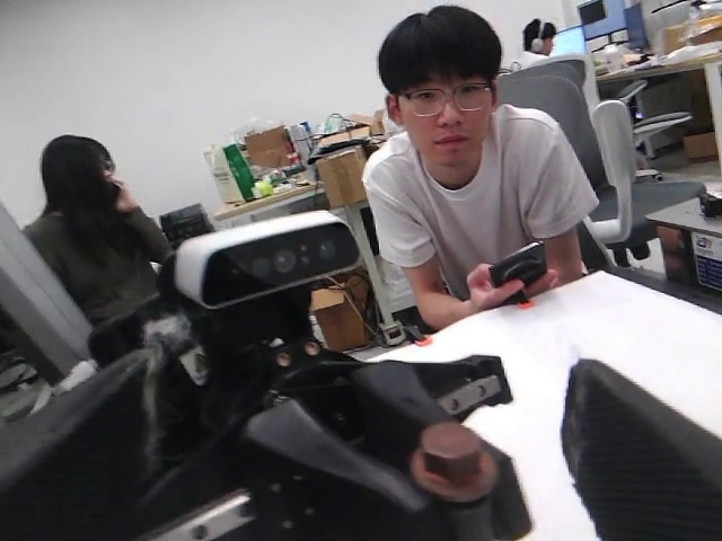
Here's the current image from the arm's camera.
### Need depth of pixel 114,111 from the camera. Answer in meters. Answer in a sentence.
The estimated depth of pixel 114,111 from the camera is 3.048 meters.

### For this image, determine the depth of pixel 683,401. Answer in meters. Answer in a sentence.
From the lens, pixel 683,401 is about 0.451 meters away.

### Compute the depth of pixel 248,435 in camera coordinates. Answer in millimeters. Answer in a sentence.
Seen from the camera, pixel 248,435 lies at a depth of 166 millimeters.

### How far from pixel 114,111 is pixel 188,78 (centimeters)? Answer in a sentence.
From pixel 188,78 to pixel 114,111 it is 44.4 centimeters.

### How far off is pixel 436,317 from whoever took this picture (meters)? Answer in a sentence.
The z-distance from the camera to pixel 436,317 is 0.923 meters.

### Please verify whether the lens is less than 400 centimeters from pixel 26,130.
Yes

